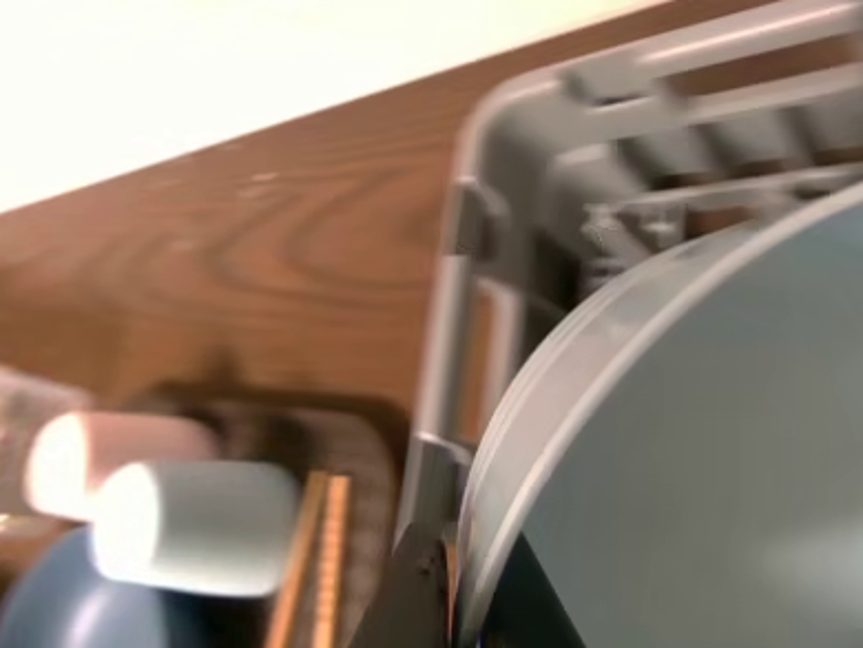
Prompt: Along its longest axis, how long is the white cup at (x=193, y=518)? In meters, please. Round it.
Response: 0.10

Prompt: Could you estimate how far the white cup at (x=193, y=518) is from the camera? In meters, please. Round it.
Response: 0.35

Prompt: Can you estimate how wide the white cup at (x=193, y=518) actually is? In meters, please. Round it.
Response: 0.06

